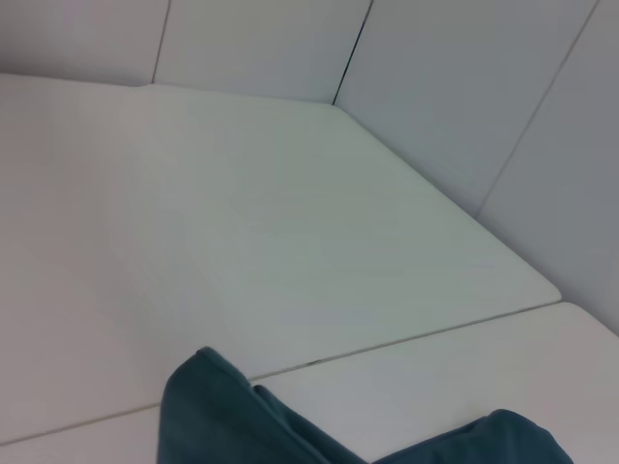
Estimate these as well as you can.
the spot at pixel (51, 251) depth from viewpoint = 54.4 centimetres
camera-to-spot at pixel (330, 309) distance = 61.7 centimetres
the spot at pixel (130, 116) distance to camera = 83.1 centimetres
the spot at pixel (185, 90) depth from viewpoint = 97.5 centimetres
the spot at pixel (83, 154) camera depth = 70.4 centimetres
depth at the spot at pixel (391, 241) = 79.3 centimetres
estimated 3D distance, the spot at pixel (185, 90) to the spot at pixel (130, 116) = 16.8 centimetres
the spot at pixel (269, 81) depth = 106.9 centimetres
